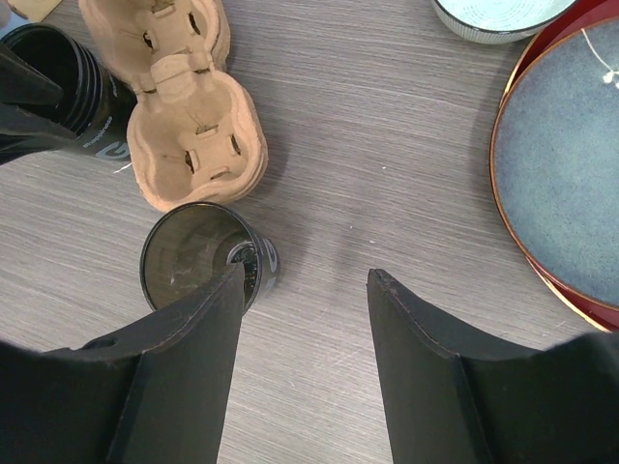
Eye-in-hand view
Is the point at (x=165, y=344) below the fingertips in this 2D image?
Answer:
Yes.
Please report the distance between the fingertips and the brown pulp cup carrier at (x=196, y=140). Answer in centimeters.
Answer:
~23.6 centimeters.
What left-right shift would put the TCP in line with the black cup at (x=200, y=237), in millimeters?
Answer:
Left 87 millimeters.
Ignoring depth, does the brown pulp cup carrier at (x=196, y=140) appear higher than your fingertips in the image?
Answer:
Yes.
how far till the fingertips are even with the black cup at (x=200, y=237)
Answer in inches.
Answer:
~4.3 inches.
